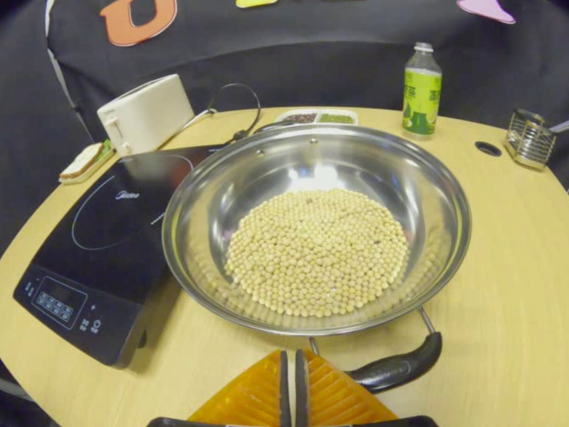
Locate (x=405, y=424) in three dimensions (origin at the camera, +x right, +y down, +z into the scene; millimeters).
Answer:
(39, 74, 53)

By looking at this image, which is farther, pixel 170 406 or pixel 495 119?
pixel 495 119

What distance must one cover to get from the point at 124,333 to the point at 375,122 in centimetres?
55.8

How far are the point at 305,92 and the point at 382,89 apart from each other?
0.207 m

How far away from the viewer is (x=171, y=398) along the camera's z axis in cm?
17.3

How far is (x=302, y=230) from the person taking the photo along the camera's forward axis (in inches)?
10.85

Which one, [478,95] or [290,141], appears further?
[478,95]

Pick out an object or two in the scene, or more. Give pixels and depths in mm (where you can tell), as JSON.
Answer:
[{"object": "bench", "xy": [528, 275]}, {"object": "cooktop", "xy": [108, 234], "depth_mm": 277}]

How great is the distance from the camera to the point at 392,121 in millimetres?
501

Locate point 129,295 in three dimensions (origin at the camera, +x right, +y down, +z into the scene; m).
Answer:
(-0.141, 0.079, 0.206)

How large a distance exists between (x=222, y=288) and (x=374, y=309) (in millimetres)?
129

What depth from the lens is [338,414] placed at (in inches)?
2.84

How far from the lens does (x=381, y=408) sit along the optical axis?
7.3 centimetres

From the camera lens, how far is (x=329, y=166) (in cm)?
32.0

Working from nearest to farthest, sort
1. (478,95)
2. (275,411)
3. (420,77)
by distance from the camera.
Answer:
(275,411) → (420,77) → (478,95)

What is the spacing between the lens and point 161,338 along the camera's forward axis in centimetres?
22.3

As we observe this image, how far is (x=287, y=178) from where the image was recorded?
1.066 feet

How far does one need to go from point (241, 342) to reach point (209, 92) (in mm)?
753
